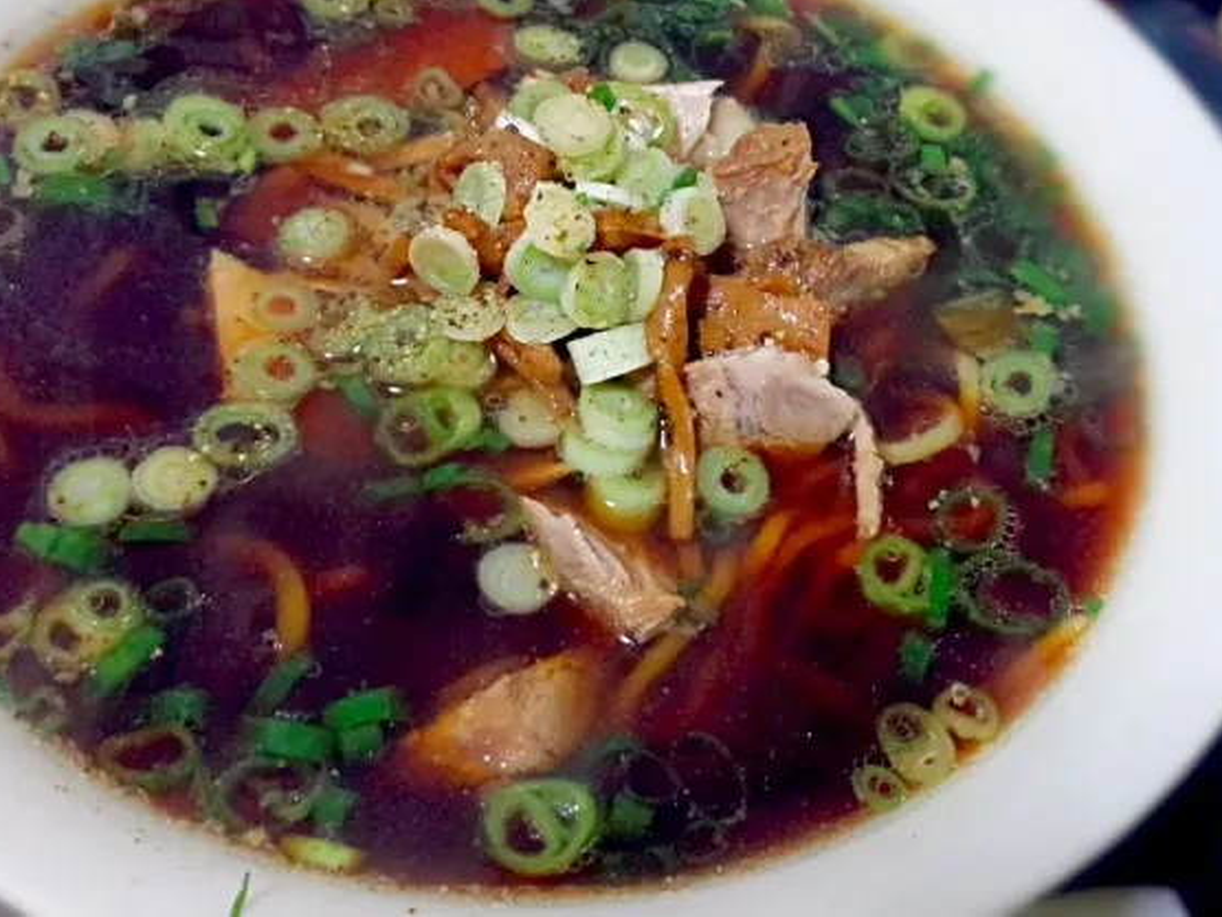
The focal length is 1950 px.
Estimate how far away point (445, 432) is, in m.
0.298
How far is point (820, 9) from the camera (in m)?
0.371
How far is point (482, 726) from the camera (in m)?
0.269
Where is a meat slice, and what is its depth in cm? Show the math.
Location: (513, 722)
Endpoints: (414, 768), (609, 676)
Size in the image = √((609 - 414)² + (768 - 676)²) = 216 px
Real size ≈ 3.0 cm
Distance = focal length × real size / size in the image = 1950 × 3.0 / 216 = 27.1 cm
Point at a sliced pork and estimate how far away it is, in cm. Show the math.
Location: (605, 572)
Endpoints: (524, 509), (669, 623)
Size in the image = √((669 - 524)² + (623 - 509)²) = 184 px
Real size ≈ 2.7 cm
Distance = focal length × real size / size in the image = 1950 × 2.7 / 184 = 28.6 cm
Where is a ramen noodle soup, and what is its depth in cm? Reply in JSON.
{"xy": [493, 403], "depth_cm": 30.3}
